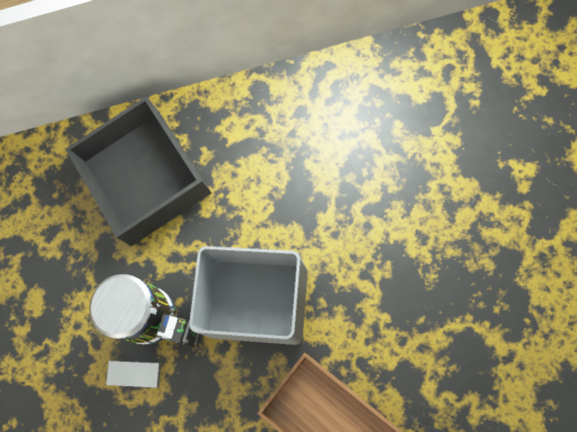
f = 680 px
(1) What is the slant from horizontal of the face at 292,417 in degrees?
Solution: about 0 degrees
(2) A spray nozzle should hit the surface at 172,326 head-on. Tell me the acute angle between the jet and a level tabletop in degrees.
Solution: about 90 degrees
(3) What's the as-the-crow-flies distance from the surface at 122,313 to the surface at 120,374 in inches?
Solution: about 5 inches
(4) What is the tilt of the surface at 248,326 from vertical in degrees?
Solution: about 90 degrees
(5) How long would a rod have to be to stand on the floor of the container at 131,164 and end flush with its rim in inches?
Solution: about 2 inches
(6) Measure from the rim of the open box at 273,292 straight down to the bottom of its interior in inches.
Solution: about 3 inches
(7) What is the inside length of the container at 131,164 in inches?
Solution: about 5 inches
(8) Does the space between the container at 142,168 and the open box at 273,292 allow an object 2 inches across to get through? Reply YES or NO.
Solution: YES
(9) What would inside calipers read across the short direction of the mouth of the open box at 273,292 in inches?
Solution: about 4 inches
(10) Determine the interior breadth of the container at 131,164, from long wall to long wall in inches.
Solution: about 5 inches
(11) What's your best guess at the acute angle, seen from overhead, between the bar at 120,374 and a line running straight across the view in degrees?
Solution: about 3 degrees
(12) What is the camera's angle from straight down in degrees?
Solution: about 17 degrees
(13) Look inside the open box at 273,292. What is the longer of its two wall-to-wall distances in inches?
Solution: about 5 inches
